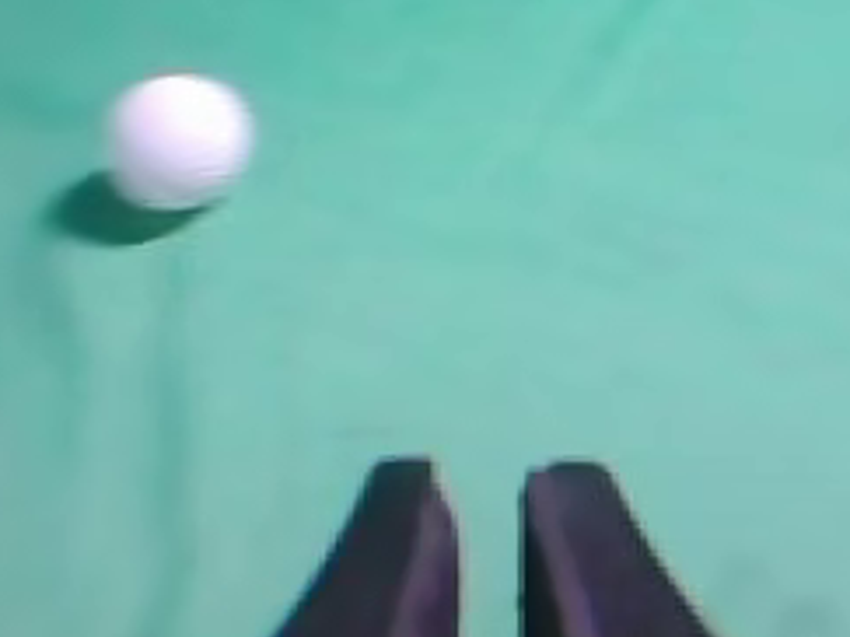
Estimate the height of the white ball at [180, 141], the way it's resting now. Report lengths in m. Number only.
0.037
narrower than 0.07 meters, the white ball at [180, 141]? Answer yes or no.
Yes
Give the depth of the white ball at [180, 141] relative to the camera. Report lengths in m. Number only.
0.500
